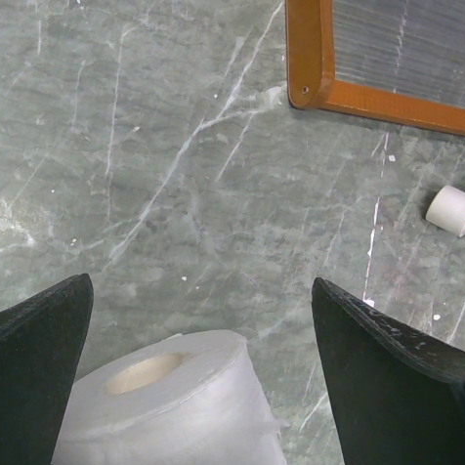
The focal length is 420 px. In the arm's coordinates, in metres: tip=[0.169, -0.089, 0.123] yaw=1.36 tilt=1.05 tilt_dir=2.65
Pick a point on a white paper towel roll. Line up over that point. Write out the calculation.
White paper towel roll: at (168, 410)
Where the gripper would land: (120, 282)
Offset right in the image ~ -0.003 m
Offset up in the image ~ -0.049 m
Image right, in the arm's axes = (cos(yaw), sin(yaw)) = (cos(1.36), sin(1.36)) = (0.209, 0.978)
Image up, in the arm's axes = (-sin(yaw), cos(yaw)) = (-0.978, 0.209)
Move = offset right * image right + offset up * image up = -0.003 * (0.209, 0.978) + (-0.049) * (-0.978, 0.209) = (0.047, -0.013) m
Goal = tip + move = (0.169, -0.089) + (0.047, -0.013) = (0.216, -0.102) m
Distance to move = sqrt(0.047**2 + (-0.013)**2) = 0.049 m
Already lined up (within 0.02 m)? 0.049 >= 0.02, so no
